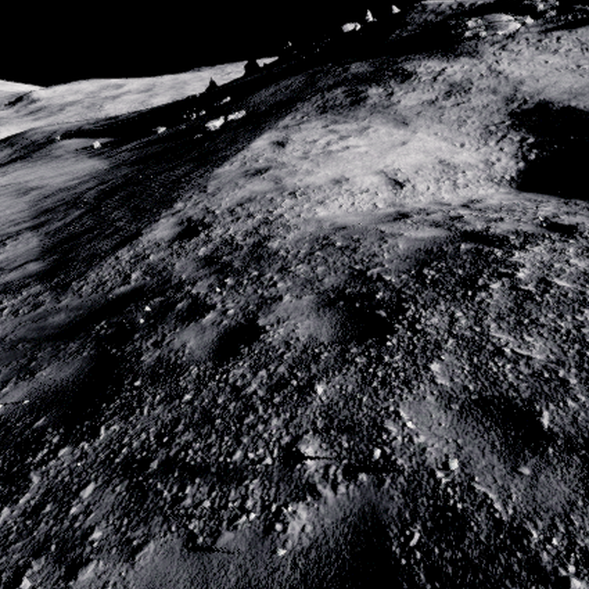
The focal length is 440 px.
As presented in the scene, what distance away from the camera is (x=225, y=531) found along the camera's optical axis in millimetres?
1921

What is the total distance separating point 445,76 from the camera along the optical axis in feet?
60.0

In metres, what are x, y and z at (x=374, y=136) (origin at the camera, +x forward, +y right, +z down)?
(12.52, 2.10, -4.24)

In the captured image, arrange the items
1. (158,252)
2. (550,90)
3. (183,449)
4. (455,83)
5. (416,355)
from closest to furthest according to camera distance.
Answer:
1. (183,449)
2. (416,355)
3. (158,252)
4. (550,90)
5. (455,83)

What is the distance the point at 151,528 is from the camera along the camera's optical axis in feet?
6.49

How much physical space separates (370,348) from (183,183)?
7.78m

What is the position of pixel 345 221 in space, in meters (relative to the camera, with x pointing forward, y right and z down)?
(6.33, 0.68, -1.01)

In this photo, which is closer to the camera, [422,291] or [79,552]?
[79,552]

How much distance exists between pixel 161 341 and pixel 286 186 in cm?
538

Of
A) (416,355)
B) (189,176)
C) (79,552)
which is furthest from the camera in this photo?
(189,176)

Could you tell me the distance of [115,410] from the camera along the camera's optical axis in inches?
114

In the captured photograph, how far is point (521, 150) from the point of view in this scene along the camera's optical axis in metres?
11.5

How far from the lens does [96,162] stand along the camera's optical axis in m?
19.7

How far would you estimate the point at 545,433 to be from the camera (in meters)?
2.24

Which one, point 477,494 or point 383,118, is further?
point 383,118

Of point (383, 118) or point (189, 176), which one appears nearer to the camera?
point (189, 176)

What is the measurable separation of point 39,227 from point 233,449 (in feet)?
30.6

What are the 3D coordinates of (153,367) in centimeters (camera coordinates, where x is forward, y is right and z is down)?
(337, -112, 58)

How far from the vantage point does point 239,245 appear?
240 inches

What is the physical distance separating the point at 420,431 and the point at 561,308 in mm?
1652

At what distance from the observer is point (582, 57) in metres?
18.3

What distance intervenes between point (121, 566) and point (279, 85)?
2747 cm

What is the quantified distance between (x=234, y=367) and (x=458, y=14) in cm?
3285
